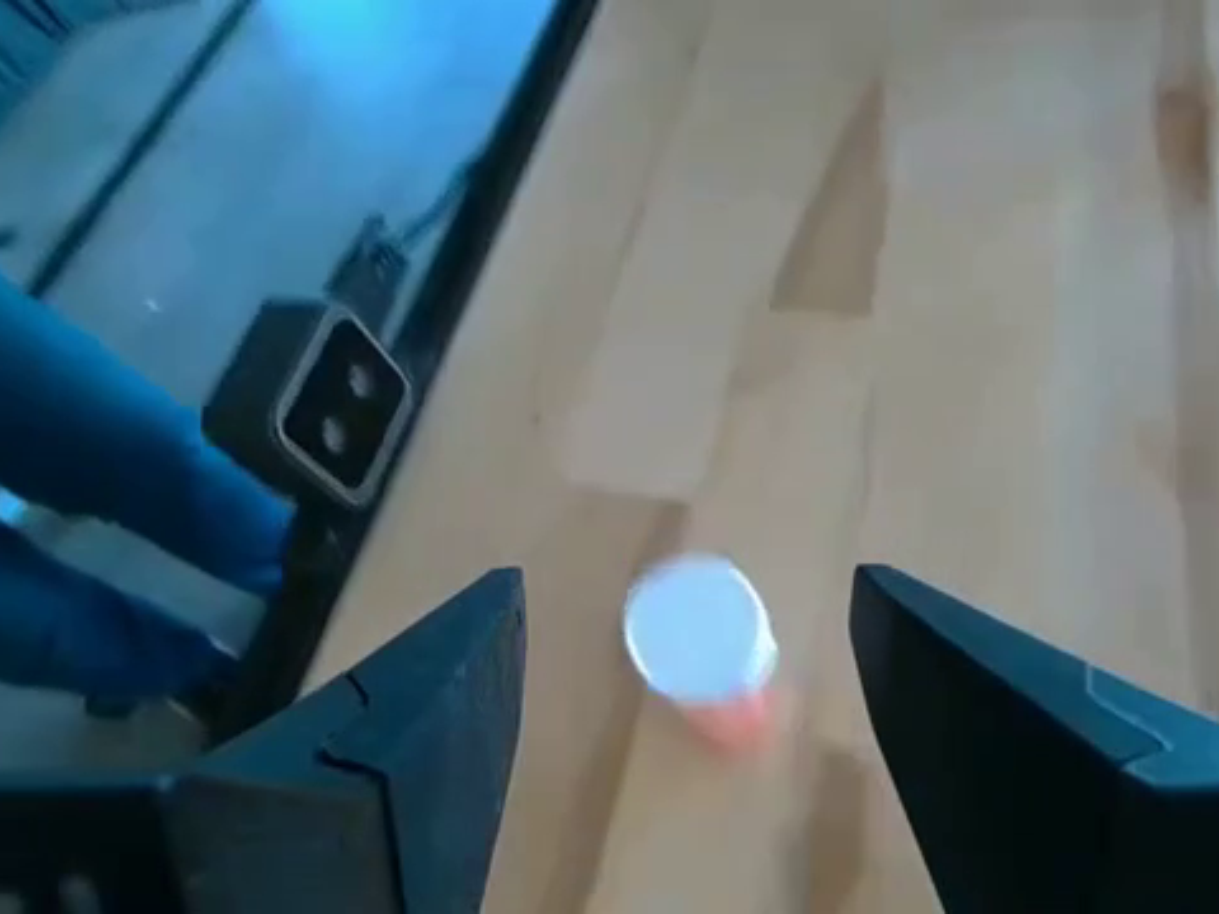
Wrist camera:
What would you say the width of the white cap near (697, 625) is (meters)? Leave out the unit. 0.026
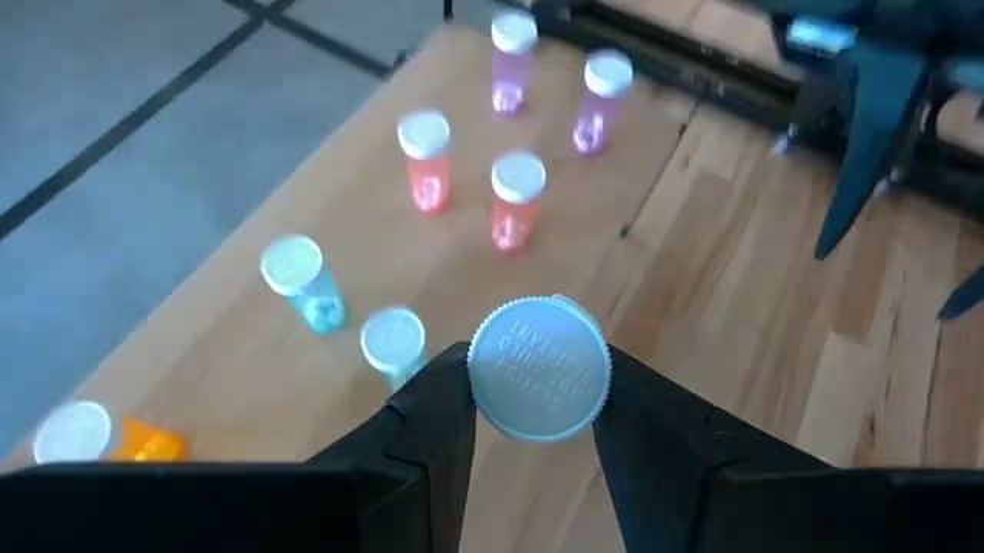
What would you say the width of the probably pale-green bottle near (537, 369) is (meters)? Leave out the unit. 0.026
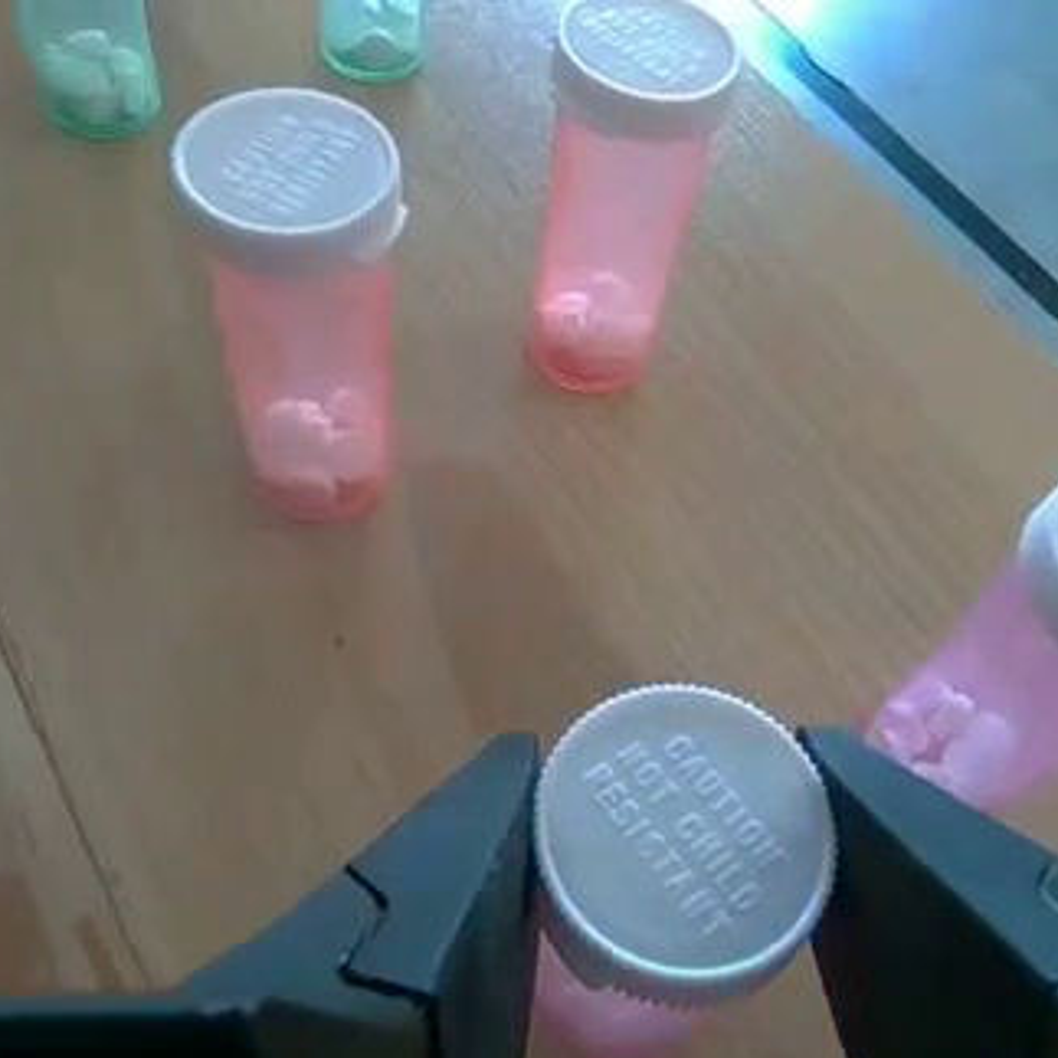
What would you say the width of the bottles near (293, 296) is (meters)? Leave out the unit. 0.024
